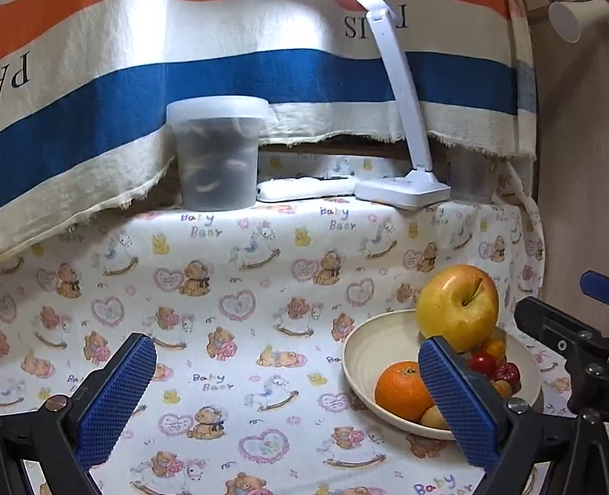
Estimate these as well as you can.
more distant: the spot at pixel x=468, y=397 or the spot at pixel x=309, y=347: The spot at pixel x=309, y=347
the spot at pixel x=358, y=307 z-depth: 35 cm
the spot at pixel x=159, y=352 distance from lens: 28 cm
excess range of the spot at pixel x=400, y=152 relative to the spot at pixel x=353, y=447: 27 cm
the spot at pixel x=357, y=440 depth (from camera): 20 cm
